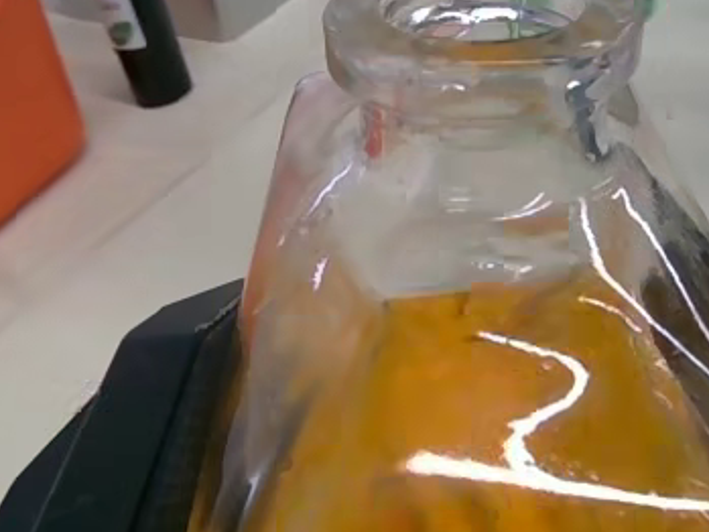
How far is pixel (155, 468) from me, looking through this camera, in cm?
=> 6 centimeters.
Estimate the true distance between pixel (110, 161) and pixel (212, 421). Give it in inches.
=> 16 inches.
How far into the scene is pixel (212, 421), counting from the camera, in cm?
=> 7 centimeters.
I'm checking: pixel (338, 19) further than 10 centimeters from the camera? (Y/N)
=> N.
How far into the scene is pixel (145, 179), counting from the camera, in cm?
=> 43 centimeters.
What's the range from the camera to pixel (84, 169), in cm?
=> 45 centimeters.
